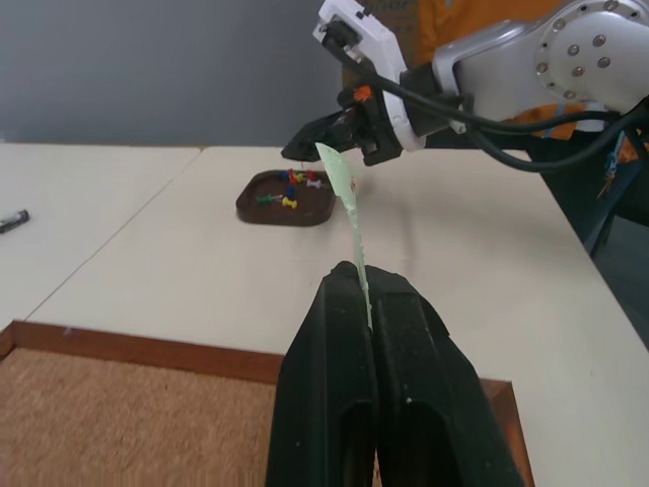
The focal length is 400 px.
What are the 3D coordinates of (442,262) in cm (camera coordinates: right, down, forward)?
(9.0, 1.3, 30.4)

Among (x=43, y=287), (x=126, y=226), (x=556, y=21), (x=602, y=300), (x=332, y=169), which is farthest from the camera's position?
(x=126, y=226)

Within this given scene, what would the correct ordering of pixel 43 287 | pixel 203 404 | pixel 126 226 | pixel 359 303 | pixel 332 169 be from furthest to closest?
pixel 126 226 → pixel 43 287 → pixel 203 404 → pixel 332 169 → pixel 359 303

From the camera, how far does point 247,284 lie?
29.7 centimetres

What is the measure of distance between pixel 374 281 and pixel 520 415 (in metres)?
0.162

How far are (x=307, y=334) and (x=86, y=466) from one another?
17.6 centimetres

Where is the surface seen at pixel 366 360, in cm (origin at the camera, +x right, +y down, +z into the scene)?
(0.6, 1.8, 6.0)

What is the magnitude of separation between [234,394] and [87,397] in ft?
0.261

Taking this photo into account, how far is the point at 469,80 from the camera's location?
26.1 cm

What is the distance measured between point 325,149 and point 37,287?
0.302 meters

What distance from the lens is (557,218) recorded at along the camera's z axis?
1.170ft

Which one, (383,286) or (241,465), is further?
(241,465)

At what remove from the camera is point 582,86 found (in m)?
0.239

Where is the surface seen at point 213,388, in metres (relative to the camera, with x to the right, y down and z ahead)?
(-0.059, 0.077, 0.212)

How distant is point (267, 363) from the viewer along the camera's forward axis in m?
0.222

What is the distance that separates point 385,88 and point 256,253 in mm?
165

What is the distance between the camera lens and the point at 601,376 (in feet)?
0.713

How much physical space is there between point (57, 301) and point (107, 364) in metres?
0.104

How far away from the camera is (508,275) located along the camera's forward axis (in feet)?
0.956

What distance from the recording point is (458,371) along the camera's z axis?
6.2cm

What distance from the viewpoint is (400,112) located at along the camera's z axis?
0.904 feet

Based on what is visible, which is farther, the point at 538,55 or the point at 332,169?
the point at 538,55
